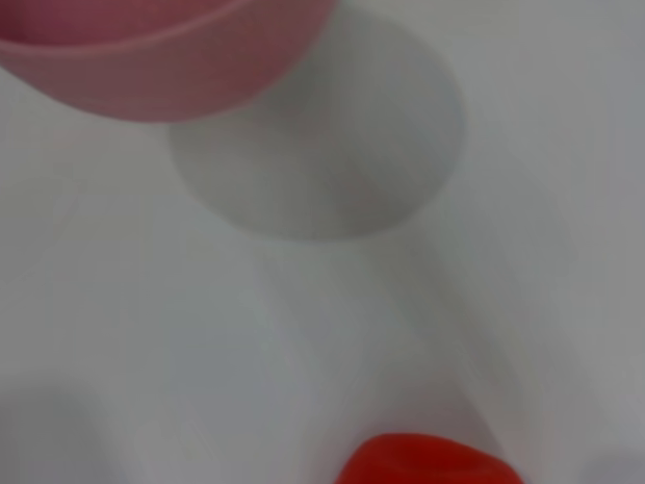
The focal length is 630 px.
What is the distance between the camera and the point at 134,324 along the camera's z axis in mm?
304

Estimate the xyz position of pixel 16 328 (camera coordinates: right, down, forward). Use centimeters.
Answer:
(-14.6, 4.1, 30.3)

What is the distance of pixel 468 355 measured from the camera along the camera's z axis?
0.294m

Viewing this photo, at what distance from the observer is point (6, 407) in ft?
0.944

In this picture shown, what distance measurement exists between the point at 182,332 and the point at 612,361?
201 millimetres

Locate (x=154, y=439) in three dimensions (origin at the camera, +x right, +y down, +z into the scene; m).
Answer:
(-0.075, 0.088, 0.282)

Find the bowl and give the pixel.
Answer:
[153,72]

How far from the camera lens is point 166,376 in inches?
11.53

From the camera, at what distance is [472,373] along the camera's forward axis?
11.44 inches

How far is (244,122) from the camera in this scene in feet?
1.158

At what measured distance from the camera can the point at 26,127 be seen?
0.353m

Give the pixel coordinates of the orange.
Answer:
(423,472)

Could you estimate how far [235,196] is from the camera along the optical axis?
0.333 metres

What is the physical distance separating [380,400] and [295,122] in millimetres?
159

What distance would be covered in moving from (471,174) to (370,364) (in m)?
0.116

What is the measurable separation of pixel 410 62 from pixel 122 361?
22.6 cm
